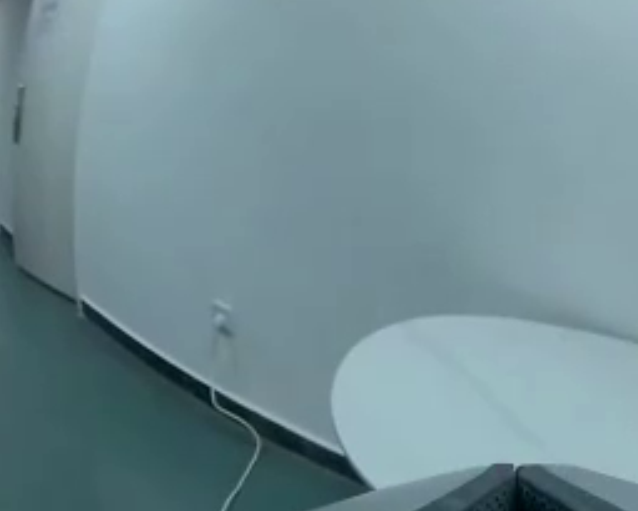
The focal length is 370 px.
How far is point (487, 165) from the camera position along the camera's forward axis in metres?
0.782

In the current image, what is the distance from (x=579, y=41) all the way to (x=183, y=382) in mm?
1773

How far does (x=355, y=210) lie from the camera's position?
1010 mm

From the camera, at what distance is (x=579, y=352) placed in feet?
1.858

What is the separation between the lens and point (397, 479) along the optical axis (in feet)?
1.065

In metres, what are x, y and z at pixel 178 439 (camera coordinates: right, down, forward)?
(-0.535, 0.622, 1.355)

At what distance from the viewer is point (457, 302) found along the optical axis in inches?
34.14

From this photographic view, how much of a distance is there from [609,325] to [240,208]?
1.104m

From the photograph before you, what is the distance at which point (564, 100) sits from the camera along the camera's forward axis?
0.657 metres

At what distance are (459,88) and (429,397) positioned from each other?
2.276 ft

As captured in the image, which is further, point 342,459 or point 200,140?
point 200,140

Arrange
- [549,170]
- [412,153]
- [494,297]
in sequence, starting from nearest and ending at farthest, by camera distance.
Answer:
[549,170], [494,297], [412,153]

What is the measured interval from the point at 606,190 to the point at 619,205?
4.3cm

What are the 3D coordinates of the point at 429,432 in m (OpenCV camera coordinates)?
(0.110, 0.199, 0.388)

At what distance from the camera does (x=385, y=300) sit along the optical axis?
991mm

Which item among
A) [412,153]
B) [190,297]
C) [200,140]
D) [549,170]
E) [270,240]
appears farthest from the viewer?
[190,297]

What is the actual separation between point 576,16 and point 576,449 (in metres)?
0.859

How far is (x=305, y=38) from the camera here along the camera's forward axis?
41.50 inches

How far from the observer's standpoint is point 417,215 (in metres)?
0.903

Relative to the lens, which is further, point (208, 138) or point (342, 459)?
point (208, 138)

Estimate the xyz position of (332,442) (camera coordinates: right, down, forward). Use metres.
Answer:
(0.010, 0.602, 1.201)

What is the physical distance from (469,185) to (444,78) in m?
0.265

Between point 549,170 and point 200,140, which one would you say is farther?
point 200,140
